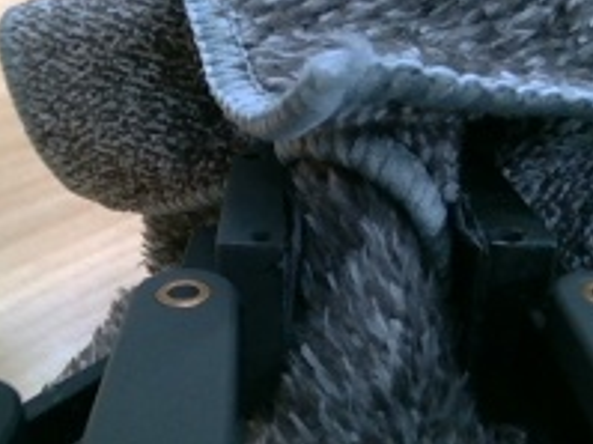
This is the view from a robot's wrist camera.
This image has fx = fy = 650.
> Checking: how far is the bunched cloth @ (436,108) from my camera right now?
8 centimeters or so.
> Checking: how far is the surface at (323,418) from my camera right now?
8 centimeters or so.
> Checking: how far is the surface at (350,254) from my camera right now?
9 centimeters or so.
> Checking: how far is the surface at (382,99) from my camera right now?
8 centimeters or so.
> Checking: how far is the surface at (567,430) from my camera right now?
8 centimeters or so.
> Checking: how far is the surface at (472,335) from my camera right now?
8 centimeters or so.
